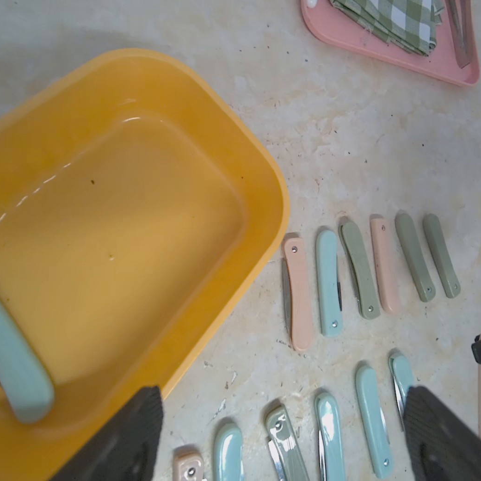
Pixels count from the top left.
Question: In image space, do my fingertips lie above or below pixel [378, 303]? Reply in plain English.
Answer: The fingertips appear below pixel [378, 303] in the picture.

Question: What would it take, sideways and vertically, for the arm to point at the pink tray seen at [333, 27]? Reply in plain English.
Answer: Move 7.6 centimetres to the right and 10.8 centimetres up.

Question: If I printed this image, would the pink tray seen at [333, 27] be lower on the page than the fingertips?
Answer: No.

